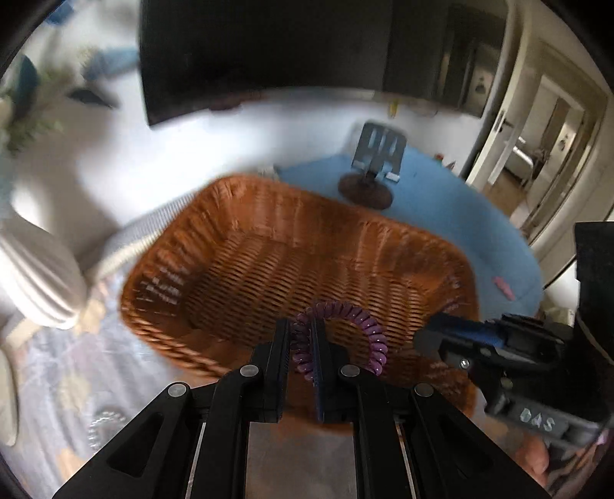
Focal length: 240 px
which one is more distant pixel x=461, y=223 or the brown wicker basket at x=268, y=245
pixel x=461, y=223

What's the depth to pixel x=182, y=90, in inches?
approximately 4.6 inches

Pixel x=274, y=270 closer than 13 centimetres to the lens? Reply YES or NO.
NO

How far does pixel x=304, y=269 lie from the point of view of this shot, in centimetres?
approximately 24.2 centimetres

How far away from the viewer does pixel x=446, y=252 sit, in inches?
approximately 8.4 inches

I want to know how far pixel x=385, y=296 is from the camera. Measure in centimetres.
approximately 23.1 centimetres

